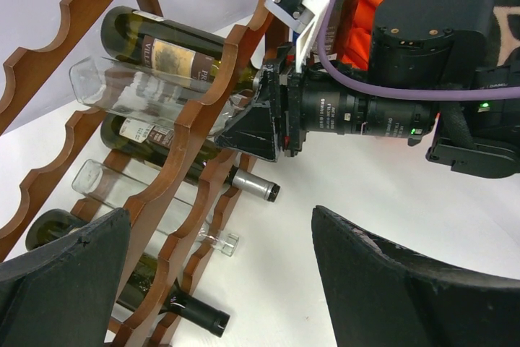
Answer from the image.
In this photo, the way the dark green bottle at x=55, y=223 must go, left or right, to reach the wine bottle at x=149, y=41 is right.
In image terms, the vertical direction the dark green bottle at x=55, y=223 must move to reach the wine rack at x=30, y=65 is up.
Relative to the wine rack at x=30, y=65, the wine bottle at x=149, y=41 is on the right in the image.
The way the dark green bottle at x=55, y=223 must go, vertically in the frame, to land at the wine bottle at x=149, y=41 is up.
